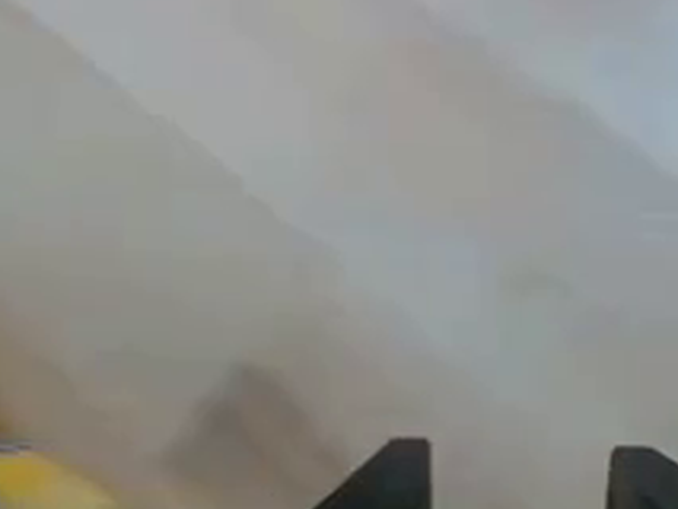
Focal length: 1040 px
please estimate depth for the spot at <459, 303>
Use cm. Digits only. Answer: 16.3
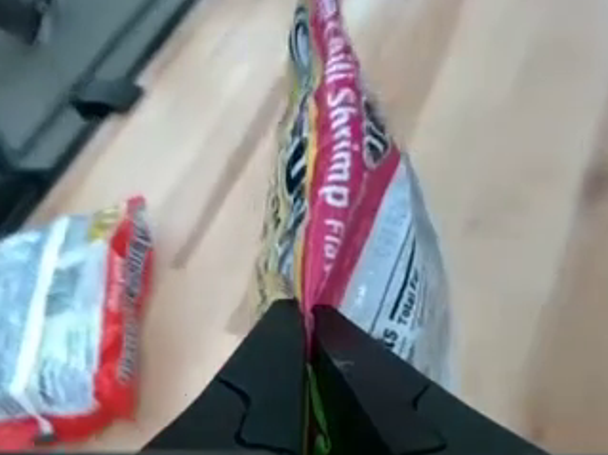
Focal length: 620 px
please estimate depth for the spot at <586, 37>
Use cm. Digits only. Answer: 34.9
